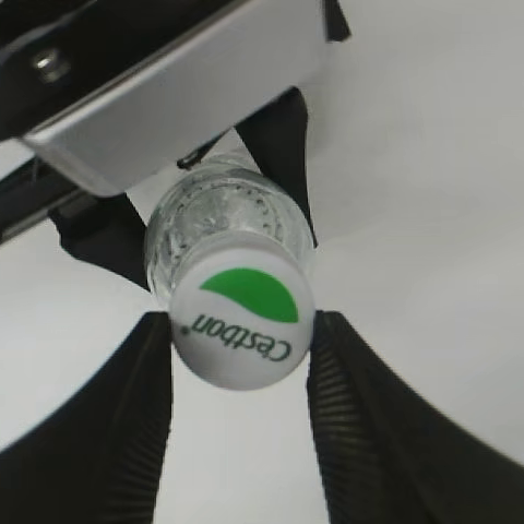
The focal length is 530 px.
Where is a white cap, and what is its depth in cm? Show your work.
Location: (241, 302)
Opposite edges: (174, 344), (310, 289)
Size in pixels = √((310 - 174)² + (344 - 289)²) = 147 px
Physical size ≈ 3.1 cm
Distance = focal length · physical size / size in pixels = 530 · 3.1 / 147 = 11.2 cm
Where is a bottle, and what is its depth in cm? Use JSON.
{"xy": [229, 240], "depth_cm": 11.9}
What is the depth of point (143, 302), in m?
0.289
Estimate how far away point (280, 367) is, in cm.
11.4
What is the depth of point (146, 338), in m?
0.102
